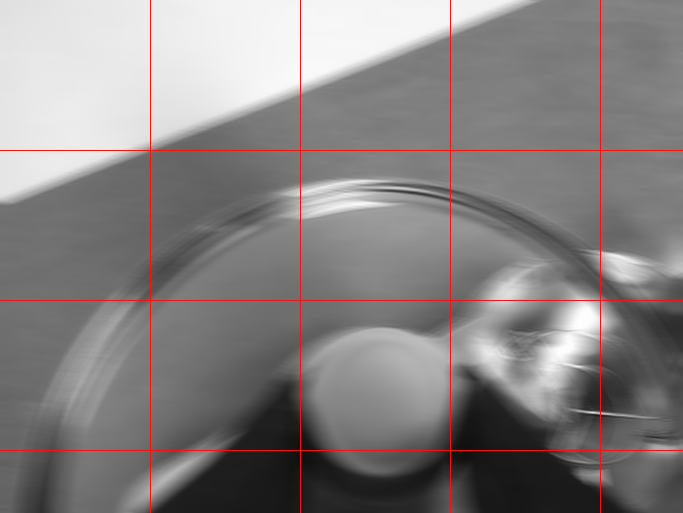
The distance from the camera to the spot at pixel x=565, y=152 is 568 mm.
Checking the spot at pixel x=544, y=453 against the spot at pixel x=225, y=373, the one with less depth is the spot at pixel x=544, y=453.
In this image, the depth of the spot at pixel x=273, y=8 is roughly 529 mm.
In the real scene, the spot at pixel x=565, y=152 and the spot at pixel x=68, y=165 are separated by 457 mm, point to point.
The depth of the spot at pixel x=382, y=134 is 584 mm.
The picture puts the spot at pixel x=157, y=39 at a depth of 499 mm.
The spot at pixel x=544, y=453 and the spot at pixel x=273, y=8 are 513 mm apart.
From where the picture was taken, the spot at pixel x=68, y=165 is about 560 mm away.
